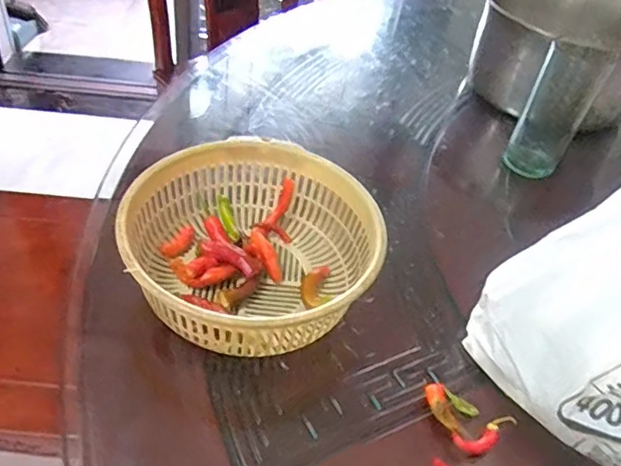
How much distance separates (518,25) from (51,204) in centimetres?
78.9

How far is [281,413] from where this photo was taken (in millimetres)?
391

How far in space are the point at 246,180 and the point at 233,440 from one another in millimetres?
225

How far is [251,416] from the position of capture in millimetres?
388

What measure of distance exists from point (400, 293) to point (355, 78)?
1.211 ft

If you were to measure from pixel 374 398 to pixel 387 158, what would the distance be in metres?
0.305

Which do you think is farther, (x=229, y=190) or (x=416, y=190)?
(x=416, y=190)

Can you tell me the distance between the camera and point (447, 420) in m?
0.388

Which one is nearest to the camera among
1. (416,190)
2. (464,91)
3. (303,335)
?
(303,335)

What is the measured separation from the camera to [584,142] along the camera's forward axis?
73.6cm

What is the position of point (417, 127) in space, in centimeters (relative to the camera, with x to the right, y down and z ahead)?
(12.4, -12.5, 68.2)

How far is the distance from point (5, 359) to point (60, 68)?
6.064 ft

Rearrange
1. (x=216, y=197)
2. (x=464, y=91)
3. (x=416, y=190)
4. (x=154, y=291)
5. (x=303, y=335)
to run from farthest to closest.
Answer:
(x=464, y=91) → (x=416, y=190) → (x=216, y=197) → (x=303, y=335) → (x=154, y=291)

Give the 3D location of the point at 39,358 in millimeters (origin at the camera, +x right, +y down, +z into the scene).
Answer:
(-374, 173, 728)

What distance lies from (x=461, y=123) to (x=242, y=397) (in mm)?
543

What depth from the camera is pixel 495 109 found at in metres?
0.779

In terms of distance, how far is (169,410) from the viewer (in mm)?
385

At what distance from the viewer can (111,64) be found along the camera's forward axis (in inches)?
84.63

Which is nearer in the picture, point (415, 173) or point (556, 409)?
point (556, 409)

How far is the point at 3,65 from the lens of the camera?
2375 mm

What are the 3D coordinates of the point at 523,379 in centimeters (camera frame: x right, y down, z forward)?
(13.7, 9.6, 37.8)

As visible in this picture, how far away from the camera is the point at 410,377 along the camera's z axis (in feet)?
1.398

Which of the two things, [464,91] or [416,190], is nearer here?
[416,190]
